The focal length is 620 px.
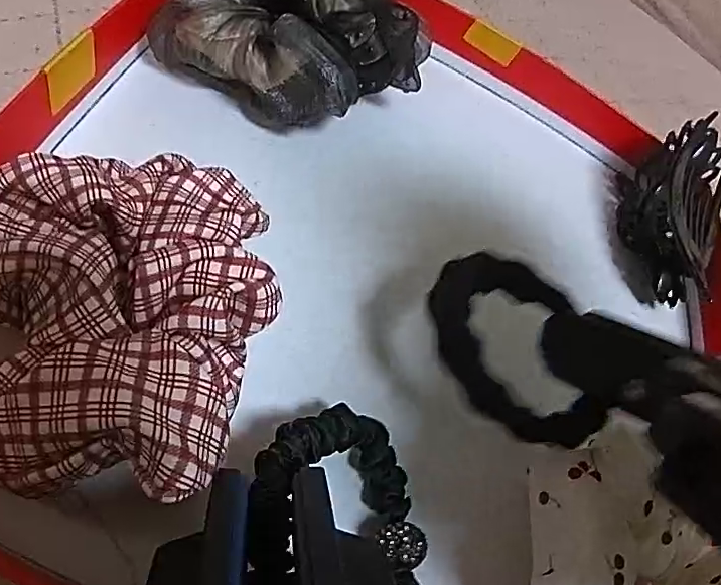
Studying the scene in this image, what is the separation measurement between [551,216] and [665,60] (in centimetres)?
30.1

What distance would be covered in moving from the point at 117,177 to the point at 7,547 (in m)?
0.086

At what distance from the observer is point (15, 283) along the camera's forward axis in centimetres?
11.5

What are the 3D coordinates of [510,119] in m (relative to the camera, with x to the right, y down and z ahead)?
(0.068, -0.077, 0.264)

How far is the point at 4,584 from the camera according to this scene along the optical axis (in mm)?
108

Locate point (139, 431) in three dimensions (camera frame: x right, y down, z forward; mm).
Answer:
(-37, 24, 99)

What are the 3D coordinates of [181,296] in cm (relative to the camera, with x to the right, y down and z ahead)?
(-3.6, 0.1, 12.3)

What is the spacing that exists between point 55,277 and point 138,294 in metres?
0.018

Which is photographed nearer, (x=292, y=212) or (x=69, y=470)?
(x=69, y=470)

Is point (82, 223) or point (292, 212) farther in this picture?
point (292, 212)

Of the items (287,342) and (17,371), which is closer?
(17,371)

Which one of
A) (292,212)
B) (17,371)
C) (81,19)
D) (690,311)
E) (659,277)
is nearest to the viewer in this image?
(17,371)

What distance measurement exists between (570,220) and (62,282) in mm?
198

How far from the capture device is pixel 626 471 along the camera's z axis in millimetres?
148

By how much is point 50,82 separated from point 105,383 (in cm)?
9.9

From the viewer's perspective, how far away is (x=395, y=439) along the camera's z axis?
0.159 metres

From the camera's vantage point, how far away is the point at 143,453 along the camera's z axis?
101 mm

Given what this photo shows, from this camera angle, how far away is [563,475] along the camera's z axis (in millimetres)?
149

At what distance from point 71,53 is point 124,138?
0.032 metres

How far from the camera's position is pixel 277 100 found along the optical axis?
0.189m

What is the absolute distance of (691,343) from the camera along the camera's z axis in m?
0.240

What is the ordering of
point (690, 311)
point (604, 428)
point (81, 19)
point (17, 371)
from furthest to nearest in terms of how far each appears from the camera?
1. point (690, 311)
2. point (81, 19)
3. point (604, 428)
4. point (17, 371)

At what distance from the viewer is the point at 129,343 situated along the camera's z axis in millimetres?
111
